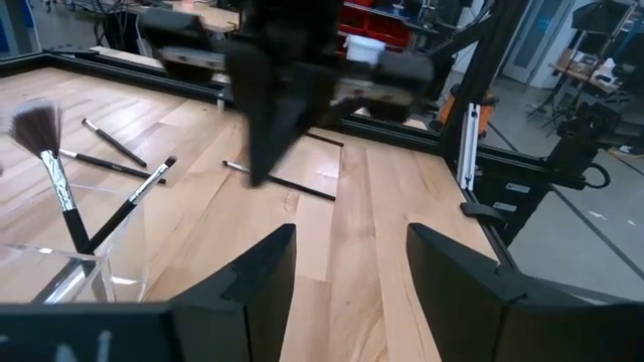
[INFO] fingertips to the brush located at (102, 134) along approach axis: 308 mm
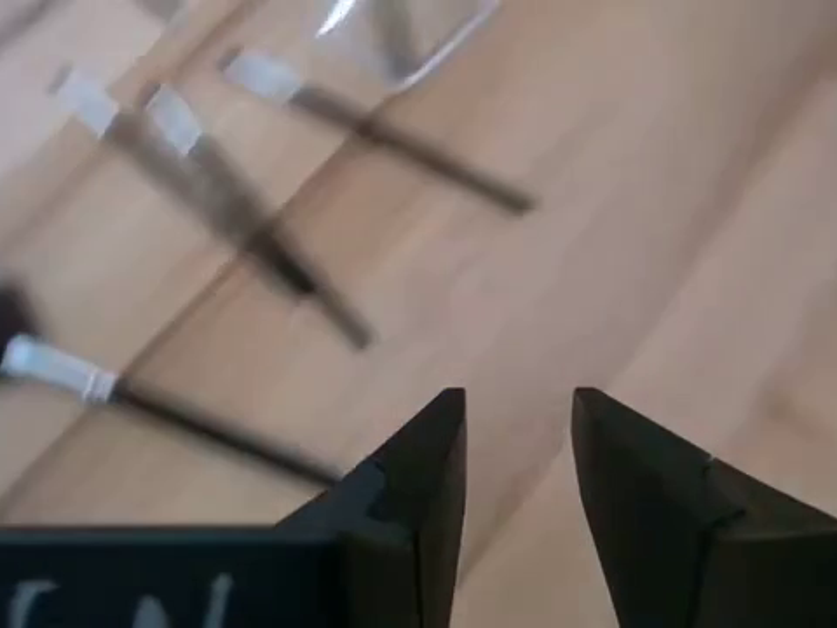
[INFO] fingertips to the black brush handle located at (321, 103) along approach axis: 145 mm
